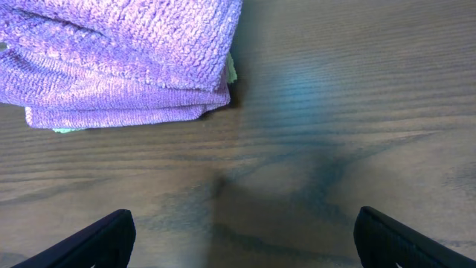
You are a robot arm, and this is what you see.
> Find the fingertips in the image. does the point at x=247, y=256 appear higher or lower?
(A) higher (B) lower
(B)
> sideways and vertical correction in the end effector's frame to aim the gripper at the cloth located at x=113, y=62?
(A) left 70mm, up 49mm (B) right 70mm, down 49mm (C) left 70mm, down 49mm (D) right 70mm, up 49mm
(A)
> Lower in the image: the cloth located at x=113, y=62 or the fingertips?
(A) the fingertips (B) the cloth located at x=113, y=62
(A)
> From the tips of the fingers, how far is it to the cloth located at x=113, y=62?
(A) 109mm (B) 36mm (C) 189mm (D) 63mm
(A)
